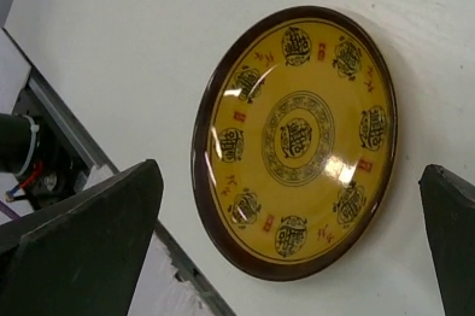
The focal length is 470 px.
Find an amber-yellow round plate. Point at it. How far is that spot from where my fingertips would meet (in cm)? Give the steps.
Where the fingertips would meet: at (290, 173), depth ≈ 14.9 cm
Amber-yellow round plate: at (294, 138), depth ≈ 27.1 cm
Forward = object depth − fingertip depth = 27.1 − 14.9 = 12.2 cm
Right of the fingertips ≈ -0.3 cm
Down from the fingertips ≈ -0.7 cm
Total distance = √(forward² + right² + down²) = √(12.2² + (-0.3)² + (-0.7)²) = 12.2 cm
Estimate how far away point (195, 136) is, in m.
0.310
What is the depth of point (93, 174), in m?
0.425
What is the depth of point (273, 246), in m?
0.261
